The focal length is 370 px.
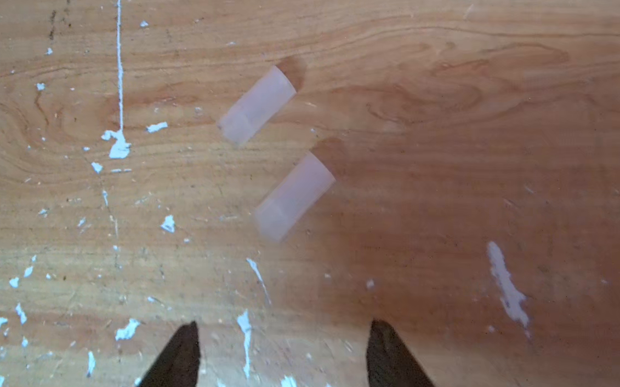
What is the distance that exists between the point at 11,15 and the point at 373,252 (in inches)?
8.87

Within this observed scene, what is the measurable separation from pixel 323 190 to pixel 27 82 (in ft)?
0.542

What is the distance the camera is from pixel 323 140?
16.2cm

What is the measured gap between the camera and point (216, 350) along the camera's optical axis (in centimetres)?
16.1

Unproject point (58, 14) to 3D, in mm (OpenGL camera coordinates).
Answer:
(-137, 91, -179)

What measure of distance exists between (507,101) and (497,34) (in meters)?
0.028

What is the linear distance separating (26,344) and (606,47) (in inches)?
10.91

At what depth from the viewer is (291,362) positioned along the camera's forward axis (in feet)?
0.516

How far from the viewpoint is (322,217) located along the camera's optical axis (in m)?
0.160

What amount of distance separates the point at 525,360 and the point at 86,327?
0.177 meters

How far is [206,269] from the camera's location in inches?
6.42

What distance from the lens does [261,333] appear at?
0.522 feet

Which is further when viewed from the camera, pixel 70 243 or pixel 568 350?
pixel 70 243

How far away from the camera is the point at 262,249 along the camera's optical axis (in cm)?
16.1

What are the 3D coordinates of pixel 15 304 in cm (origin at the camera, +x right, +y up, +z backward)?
(-13.8, -4.7, -17.1)

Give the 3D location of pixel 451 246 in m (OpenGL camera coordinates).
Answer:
(0.055, -0.018, -0.154)

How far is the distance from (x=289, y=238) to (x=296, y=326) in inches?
1.26

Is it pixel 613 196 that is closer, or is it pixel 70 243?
pixel 613 196

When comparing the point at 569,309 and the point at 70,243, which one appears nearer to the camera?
the point at 569,309

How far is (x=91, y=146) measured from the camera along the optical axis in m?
0.172

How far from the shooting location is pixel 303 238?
16.0 centimetres
